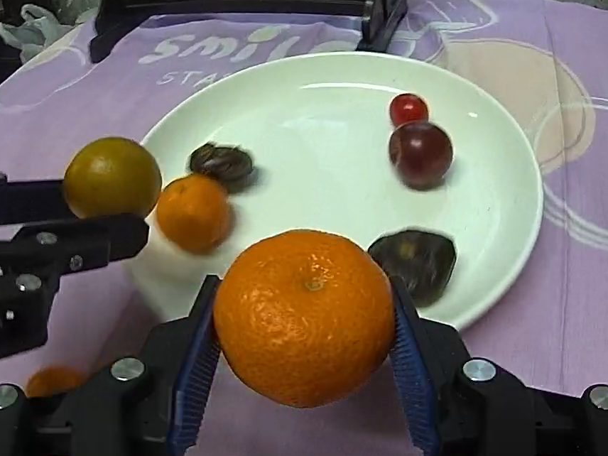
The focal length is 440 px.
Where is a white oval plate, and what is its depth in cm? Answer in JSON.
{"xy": [312, 116], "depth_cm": 32.8}
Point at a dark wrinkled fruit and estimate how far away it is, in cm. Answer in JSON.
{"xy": [418, 257], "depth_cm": 19.9}
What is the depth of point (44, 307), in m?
0.090
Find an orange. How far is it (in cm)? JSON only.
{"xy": [304, 305], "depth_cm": 9.2}
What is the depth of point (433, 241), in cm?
20.3
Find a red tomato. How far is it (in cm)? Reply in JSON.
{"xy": [407, 106], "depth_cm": 28.6}
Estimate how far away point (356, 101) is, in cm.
32.9
